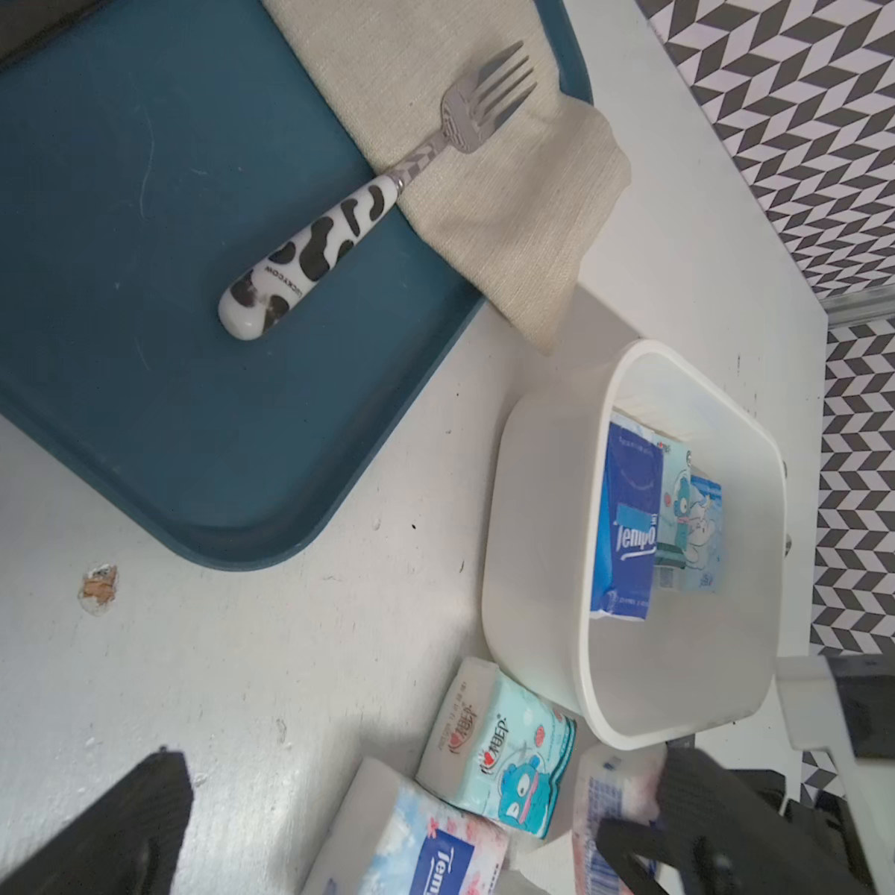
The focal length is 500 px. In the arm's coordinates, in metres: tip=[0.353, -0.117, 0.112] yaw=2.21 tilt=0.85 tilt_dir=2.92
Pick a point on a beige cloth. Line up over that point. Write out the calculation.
Beige cloth: at (509, 209)
Going straight down, the gripper lands at: (208, 645)
Error right in the image ≈ 0.120 m
Error up in the image ≈ 0.166 m
Image right, in the arm's axes = (cos(yaw), sin(yaw)) = (cos(2.21), sin(2.21)) = (-0.597, 0.803)
Image up, in the arm's axes = (-sin(yaw), cos(yaw)) = (-0.803, -0.597)
Move = error right × image right + error up × image up = 0.120 × (-0.597, 0.803) + 0.166 × (-0.803, -0.597) = (-0.205, -0.003) m
Target = tip + move = (0.353, -0.117) + (-0.205, -0.003) = (0.148, -0.120) m
Length of the move = √((-0.205)² + (-0.003)²) = 0.205 m
Already lined up (within 0.02 m)? 0.205 ≥ 0.02, so no
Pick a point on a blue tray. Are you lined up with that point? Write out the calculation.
Blue tray: at (42, 215)
Going straight down, the gripper lands at: (208, 645)
Error right in the image ≈ -0.049 m
Error up in the image ≈ 0.116 m
Image right, in the arm's axes = (cos(yaw), sin(yaw)) = (cos(2.21), sin(2.21)) = (-0.597, 0.803)
Image up, in the arm's axes = (-sin(yaw), cos(yaw)) = (-0.803, -0.597)
Move = error right × image right + error up × image up = -0.049 × (-0.597, 0.803) + 0.116 × (-0.803, -0.597) = (-0.064, -0.109) m
Target = tip + move = (0.353, -0.117) + (-0.064, -0.109) = (0.289, -0.226) m
Length of the move = √((-0.064)² + (-0.109)²) = 0.126 m
Lined up (within 0.02 m)? 0.126 ≥ 0.02, so no
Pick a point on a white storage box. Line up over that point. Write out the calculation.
White storage box: at (579, 650)
Going straight down, the gripper lands at: (208, 645)
Error right in the image ≈ 0.122 m
Error up in the image ≈ -0.011 m
Image right, in the arm's axes = (cos(yaw), sin(yaw)) = (cos(2.21), sin(2.21)) = (-0.597, 0.803)
Image up, in the arm's axes = (-sin(yaw), cos(yaw)) = (-0.803, -0.597)
Move = error right × image right + error up × image up = 0.122 × (-0.597, 0.803) + (-0.011) × (-0.803, -0.597) = (-0.064, 0.105) m
Target = tip + move = (0.353, -0.117) + (-0.064, 0.105) = (0.289, -0.012) m
Length of the move = √((-0.064)² + 0.105²) = 0.123 m
Already lined up (within 0.02 m)? 0.123 ≥ 0.02, so no
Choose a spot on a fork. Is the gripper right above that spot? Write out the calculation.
Fork: at (479, 104)
Going straight down, the gripper lands at: (208, 645)
Error right in the image ≈ 0.103 m
Error up in the image ≈ 0.205 m
Image right, in the arm's axes = (cos(yaw), sin(yaw)) = (cos(2.21), sin(2.21)) = (-0.597, 0.803)
Image up, in the arm's axes = (-sin(yaw), cos(yaw)) = (-0.803, -0.597)
Move = error right × image right + error up × image up = 0.103 × (-0.597, 0.803) + 0.205 × (-0.803, -0.597) = (-0.226, -0.040) m
Target = tip + move = (0.353, -0.117) + (-0.226, -0.040) = (0.127, -0.157) m
Length of the move = √((-0.226)² + (-0.040)²) = 0.230 m
Lined up (within 0.02 m)? 0.230 ≥ 0.02, so no
